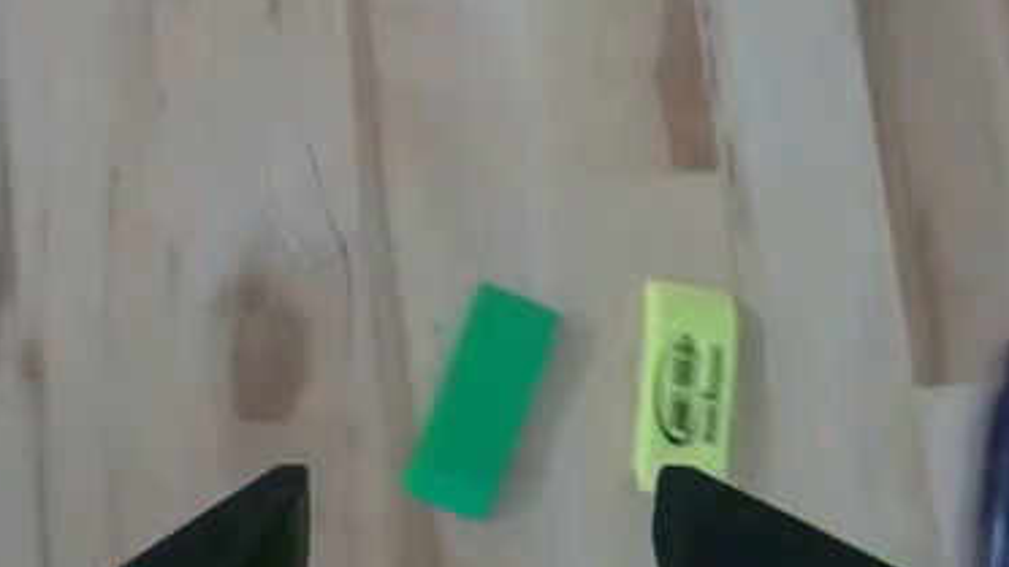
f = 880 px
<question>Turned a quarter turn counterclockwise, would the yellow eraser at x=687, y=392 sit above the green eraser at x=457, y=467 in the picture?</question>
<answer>yes</answer>
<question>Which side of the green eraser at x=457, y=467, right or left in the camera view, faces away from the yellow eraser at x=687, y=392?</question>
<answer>left</answer>
